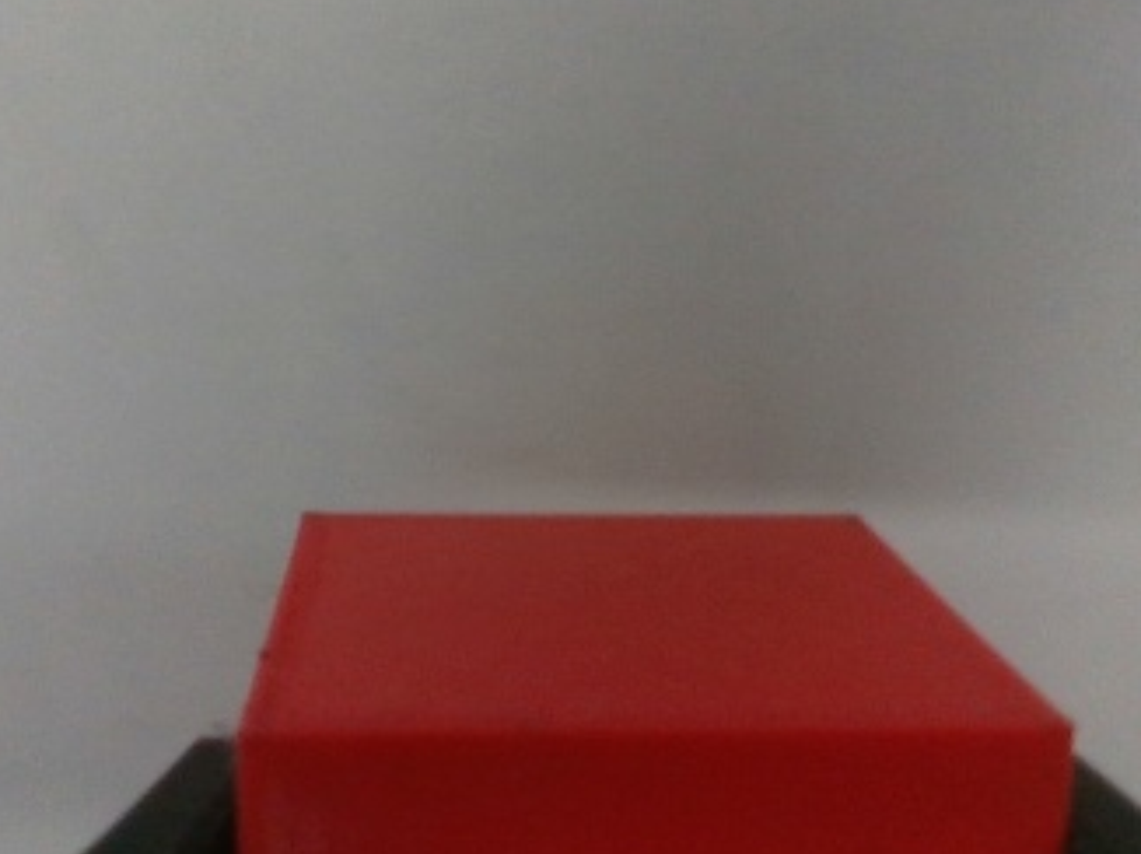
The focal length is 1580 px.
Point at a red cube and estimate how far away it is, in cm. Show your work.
Position in the image: (656, 771)
Opposite edges: (239, 803), (1065, 803)
Size in pixels = 1065 - 239 = 826 px
Real size ≈ 5.4 cm
Depth = focal length · real size / size in pixels = 1580 · 5.4 / 826 = 10.3 cm
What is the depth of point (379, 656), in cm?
11.1
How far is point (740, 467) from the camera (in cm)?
18.1
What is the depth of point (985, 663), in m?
0.12
